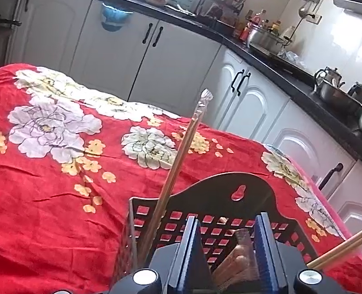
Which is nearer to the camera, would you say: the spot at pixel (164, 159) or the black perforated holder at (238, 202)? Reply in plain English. The black perforated holder at (238, 202).
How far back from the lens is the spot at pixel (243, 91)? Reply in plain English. About 1.266 meters.
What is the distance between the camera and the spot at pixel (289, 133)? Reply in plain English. It's 0.905 meters away.
